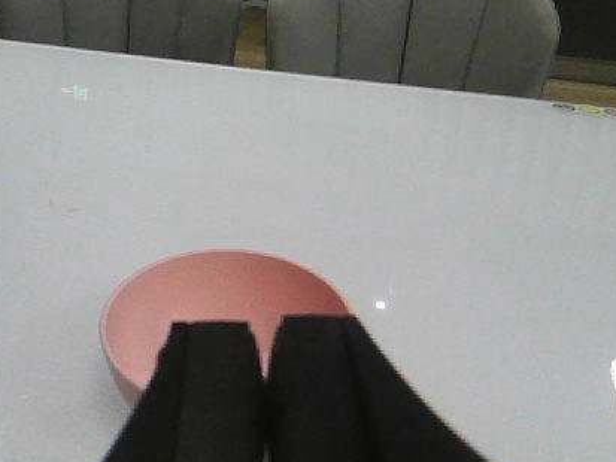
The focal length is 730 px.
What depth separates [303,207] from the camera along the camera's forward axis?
62.8cm

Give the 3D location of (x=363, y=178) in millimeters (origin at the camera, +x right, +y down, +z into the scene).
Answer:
(51, -49, 688)

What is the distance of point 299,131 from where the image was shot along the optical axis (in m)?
0.77

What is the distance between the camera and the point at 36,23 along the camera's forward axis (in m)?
1.34

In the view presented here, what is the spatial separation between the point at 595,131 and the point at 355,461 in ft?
2.68

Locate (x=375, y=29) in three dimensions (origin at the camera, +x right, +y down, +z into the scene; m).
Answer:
(0.122, -0.367, 1.324)

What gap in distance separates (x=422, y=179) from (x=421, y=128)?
0.12 m

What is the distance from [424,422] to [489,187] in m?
0.63

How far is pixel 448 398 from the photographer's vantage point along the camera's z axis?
450mm

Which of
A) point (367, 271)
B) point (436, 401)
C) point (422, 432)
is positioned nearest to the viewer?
point (422, 432)

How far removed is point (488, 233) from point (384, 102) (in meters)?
0.29

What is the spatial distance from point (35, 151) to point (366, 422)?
65.0cm

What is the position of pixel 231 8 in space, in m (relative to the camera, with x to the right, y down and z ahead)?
(-0.134, -0.394, 1.269)

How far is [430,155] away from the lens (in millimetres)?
743

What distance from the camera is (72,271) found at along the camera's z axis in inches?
20.37

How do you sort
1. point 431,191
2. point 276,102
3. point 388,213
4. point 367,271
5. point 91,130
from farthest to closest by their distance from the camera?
point 276,102
point 91,130
point 431,191
point 388,213
point 367,271

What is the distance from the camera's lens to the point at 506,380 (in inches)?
18.50

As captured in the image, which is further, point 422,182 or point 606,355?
point 422,182

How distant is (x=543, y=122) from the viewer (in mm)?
841

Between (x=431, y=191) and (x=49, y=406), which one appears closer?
(x=49, y=406)

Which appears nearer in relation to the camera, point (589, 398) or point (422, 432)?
point (422, 432)

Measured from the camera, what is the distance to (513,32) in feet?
4.03

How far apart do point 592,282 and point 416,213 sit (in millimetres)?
144
